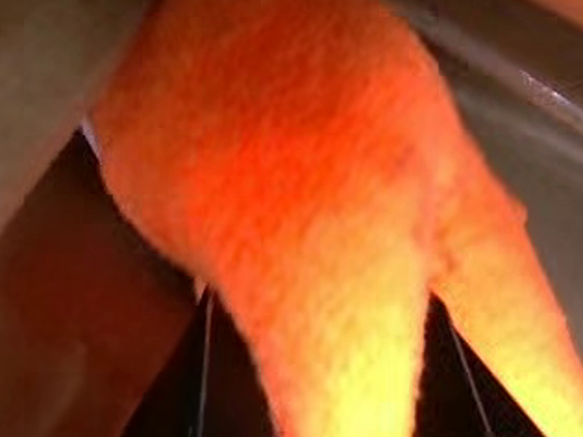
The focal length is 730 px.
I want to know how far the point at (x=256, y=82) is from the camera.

Roughly 7.1 cm from the viewpoint.

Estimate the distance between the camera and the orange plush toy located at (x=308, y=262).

6.6 cm from the camera.

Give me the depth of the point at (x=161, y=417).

Estimated at 5.9 cm.

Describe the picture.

A blurry close-up shows a fuzzy orange, soft-looking item that fades to yellow towards the bottom, with dark pointed shapes at the lower edge and greyish surfaces around it.

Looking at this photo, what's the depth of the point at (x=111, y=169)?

It's about 7.9 cm away.

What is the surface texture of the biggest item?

It looks soft and fuzzy, like plush or fleece fabric.

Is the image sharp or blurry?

Blurry

